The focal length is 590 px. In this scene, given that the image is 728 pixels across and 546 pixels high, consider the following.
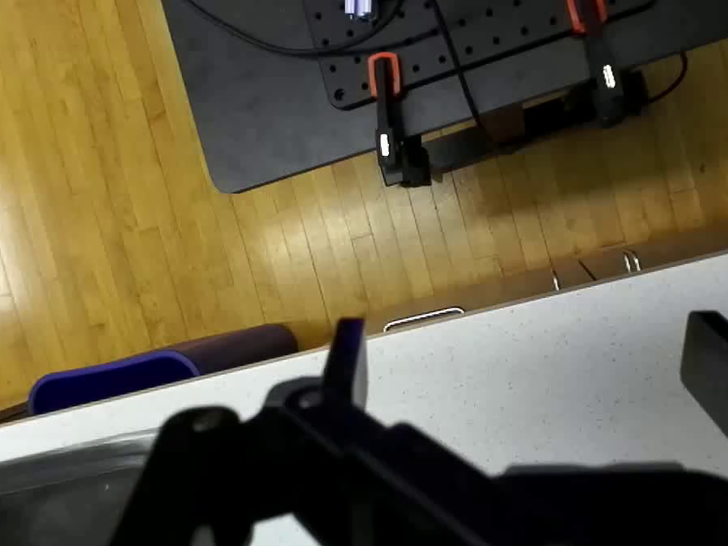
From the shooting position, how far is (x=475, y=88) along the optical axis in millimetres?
561

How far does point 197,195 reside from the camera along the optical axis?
1588mm

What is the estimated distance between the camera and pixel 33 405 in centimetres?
118.0

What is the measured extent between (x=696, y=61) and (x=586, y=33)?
91.1 cm

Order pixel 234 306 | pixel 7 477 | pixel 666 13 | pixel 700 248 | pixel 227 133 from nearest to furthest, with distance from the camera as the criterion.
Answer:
pixel 666 13 → pixel 227 133 → pixel 7 477 → pixel 700 248 → pixel 234 306

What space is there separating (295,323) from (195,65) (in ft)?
3.183

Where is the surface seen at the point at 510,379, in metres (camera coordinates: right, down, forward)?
(0.144, 0.105, 0.572)

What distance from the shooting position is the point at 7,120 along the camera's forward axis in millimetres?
1732

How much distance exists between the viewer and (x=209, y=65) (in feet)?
2.097

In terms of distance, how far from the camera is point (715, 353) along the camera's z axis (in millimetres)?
133

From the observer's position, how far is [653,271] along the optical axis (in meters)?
0.525

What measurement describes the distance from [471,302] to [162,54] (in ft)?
3.363

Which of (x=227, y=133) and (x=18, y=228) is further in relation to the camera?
(x=18, y=228)

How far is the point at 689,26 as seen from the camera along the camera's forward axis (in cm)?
50.2

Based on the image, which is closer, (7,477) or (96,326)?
(7,477)

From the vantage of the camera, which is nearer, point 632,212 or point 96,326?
point 632,212

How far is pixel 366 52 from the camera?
584mm

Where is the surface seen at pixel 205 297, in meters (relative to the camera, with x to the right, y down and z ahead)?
(-0.419, 0.065, 1.611)

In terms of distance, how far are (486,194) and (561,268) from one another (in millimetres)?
246

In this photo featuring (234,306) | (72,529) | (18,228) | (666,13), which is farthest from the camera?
(18,228)

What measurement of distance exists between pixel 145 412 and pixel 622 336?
1.720 ft

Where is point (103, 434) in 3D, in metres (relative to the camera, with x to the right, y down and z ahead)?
(-0.301, 0.188, 0.716)

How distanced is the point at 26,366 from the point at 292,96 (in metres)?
1.546
